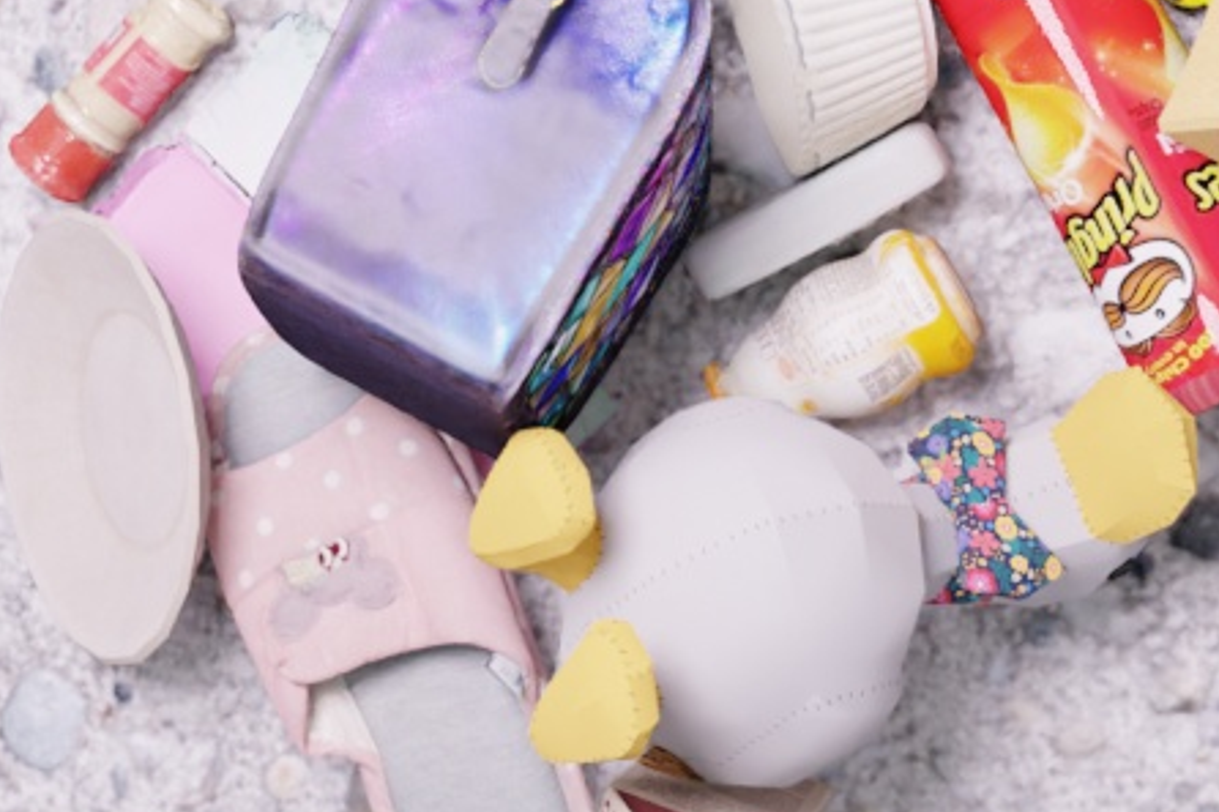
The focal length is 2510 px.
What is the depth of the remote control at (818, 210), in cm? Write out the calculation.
Edge pixels: (694, 280), (942, 146)
True size across the view ≈ 11.4 cm
Apparent size = √((942 - 694)² + (280 - 146)²) = 282 px
Depth = focal length · true size / apparent size = 2510 · 11.4 / 282 = 101.5 cm
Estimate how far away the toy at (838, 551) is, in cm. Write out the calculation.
Edge pixels: (470, 538), (1196, 492)
True size across the view ≈ 27.4 cm
Apparent size = √((1196 - 470)² + (538 - 492)²) = 727 px
Depth = focal length · true size / apparent size = 2510 · 27.4 / 727 = 94.6 cm
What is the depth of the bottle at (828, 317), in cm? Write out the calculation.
Edge pixels: (707, 392), (951, 264)
True size across the view ≈ 11.0 cm
Apparent size = √((951 - 707)² + (392 - 264)²) = 276 px
Depth = focal length · true size / apparent size = 2510 · 11.0 / 276 = 100.0 cm
